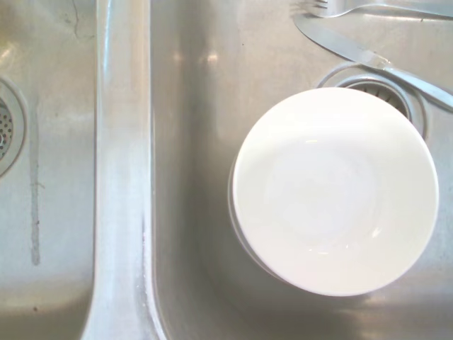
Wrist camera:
Exceeds 21 cm in width: the white bowl? No.
Now determine: the handle at pixel (441, 97) or the white bowl, which is farther from the camera? The handle.
